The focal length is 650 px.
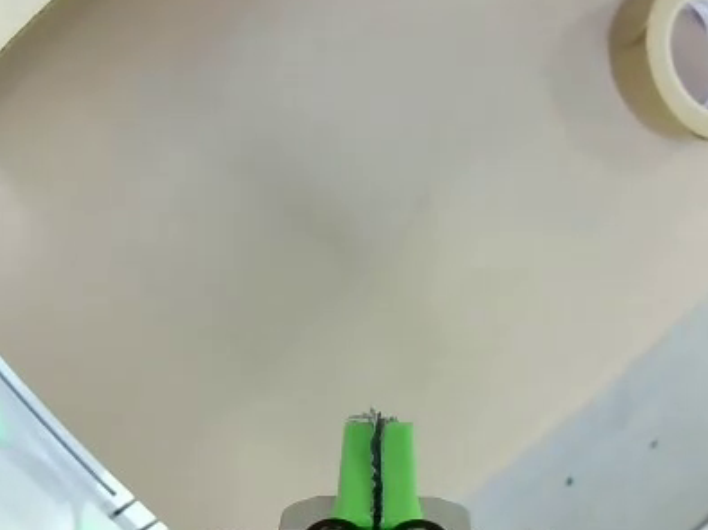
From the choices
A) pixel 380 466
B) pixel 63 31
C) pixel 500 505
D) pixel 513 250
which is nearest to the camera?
pixel 380 466

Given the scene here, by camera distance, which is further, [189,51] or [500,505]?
[500,505]

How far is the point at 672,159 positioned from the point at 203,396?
1.181 feet

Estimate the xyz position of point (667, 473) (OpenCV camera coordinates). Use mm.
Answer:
(878, 576, 1611)

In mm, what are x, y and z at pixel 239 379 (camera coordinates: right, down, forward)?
(-73, 74, 410)

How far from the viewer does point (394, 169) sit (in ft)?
1.30

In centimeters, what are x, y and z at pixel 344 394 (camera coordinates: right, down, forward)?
(-0.6, 8.4, 42.0)

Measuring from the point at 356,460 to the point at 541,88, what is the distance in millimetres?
336

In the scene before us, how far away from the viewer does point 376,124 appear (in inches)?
15.37

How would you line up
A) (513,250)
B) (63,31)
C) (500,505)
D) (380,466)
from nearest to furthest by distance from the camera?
(380,466) → (63,31) → (513,250) → (500,505)

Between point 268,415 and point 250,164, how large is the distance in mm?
163

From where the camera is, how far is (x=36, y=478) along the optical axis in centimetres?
53.0

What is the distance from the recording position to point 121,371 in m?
0.40

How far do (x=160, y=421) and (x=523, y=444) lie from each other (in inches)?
9.99

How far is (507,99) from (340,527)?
0.34 m

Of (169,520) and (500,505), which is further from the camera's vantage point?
(500,505)

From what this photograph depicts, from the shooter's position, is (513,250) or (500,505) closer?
(513,250)

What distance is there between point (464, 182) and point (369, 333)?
4.46 inches

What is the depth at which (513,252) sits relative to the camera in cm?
41.7

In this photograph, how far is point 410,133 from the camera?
39.4 cm

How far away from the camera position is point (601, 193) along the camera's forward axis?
0.42 metres

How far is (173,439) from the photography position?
16.20 inches

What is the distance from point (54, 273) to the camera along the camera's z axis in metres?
0.38
